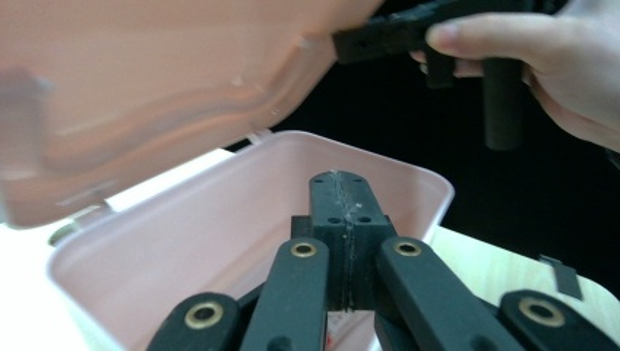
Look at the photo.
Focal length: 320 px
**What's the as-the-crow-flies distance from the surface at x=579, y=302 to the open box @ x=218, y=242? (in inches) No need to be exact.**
14 inches

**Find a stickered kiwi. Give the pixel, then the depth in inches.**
Stickered kiwi not found

